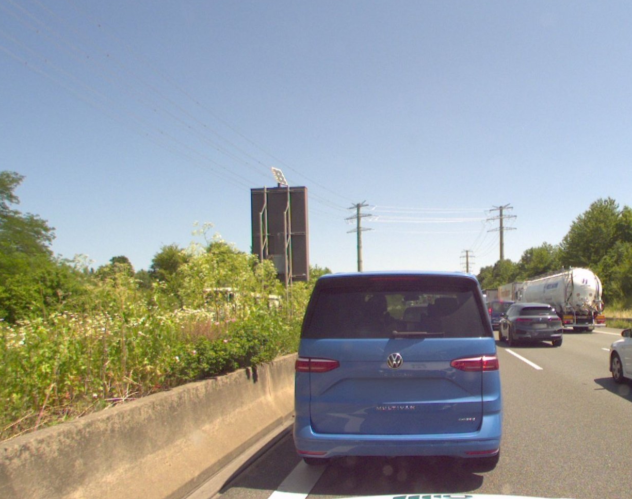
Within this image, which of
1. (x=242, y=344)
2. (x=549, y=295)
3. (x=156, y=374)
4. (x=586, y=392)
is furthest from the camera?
(x=549, y=295)

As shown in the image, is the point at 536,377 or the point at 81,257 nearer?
the point at 81,257

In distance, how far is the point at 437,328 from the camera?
412 cm

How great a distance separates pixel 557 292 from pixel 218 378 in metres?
26.6

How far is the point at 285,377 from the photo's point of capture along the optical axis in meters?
7.79

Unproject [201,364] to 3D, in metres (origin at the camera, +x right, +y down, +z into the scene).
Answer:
(-1.16, 1.24, 5.68)

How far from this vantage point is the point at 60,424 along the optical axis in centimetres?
377

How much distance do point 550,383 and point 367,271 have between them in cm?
614

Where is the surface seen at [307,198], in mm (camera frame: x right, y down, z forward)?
(-65, -1118, 11861)

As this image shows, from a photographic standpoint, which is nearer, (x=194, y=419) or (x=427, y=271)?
(x=427, y=271)

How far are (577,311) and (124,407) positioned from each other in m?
29.8

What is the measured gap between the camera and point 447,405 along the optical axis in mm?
3923

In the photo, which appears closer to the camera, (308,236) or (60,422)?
(60,422)

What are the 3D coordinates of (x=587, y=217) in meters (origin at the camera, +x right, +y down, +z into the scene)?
(37.64, -4.65, 63.84)

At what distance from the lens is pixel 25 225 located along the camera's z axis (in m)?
66.7

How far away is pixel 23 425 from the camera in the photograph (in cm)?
364

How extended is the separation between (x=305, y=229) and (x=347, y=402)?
303 inches

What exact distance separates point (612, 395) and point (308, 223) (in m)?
7.31

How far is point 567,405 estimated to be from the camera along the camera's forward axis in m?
6.73

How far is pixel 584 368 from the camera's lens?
35.2 feet

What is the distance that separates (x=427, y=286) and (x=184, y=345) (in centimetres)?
281

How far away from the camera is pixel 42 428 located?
387cm

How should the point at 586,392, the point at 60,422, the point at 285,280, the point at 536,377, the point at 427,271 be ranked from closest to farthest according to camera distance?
the point at 60,422, the point at 427,271, the point at 586,392, the point at 536,377, the point at 285,280
